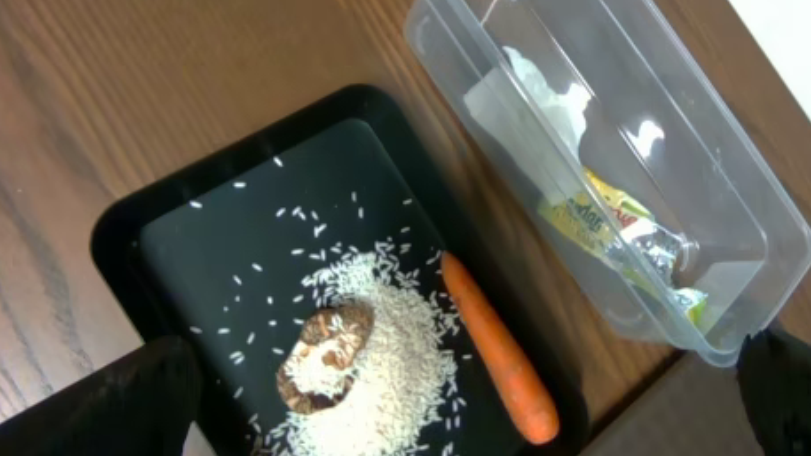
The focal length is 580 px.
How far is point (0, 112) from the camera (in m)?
0.324
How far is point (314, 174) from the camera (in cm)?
38.1
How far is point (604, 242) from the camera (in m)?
0.359
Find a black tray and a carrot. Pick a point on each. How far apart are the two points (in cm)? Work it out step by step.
Black tray: at (173, 247), depth ≈ 34.0 cm
Carrot: at (524, 394), depth ≈ 36.8 cm
Difference in the image plane ≈ 23.2 cm
Depth difference = 36.8 - 34.0 = 2.8 cm
Total distance = sqrt(difference in the image plane^2 + depth difference^2) = sqrt(23.2^2 + 2.8^2) = 23.4 cm
